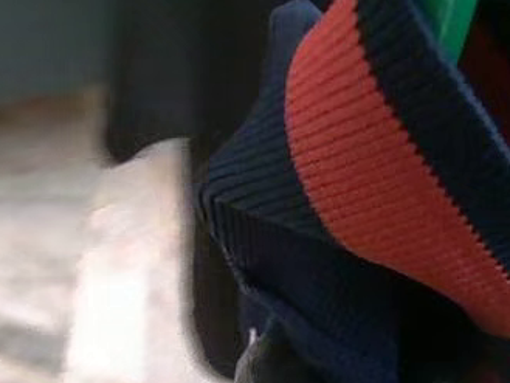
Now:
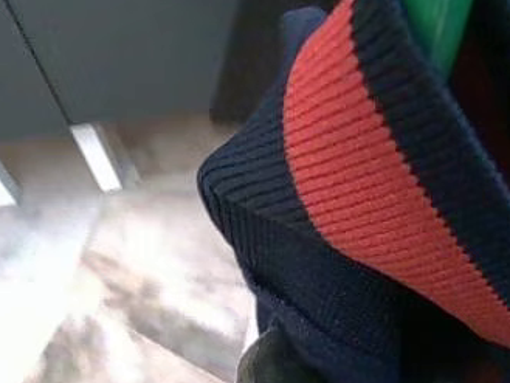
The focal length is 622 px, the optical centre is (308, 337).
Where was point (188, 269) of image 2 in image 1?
out of view
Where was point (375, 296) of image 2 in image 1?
on the gripper
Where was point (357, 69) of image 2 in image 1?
on the gripper
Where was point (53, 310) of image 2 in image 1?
out of view
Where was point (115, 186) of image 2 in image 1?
out of view
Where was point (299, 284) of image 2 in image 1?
on the gripper
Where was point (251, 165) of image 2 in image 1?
on the gripper
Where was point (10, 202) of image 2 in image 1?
out of view
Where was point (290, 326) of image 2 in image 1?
on the gripper
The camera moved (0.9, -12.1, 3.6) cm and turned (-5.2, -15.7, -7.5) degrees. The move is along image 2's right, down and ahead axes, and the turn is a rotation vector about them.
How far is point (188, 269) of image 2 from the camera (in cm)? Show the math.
Same point in image 1: out of view, so can't triangulate
Estimated depth ≈ 94.5 cm
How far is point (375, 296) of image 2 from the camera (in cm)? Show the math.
Same point in image 1: it moves with the camera, so can't triangulate
Estimated depth ≈ 6.9 cm
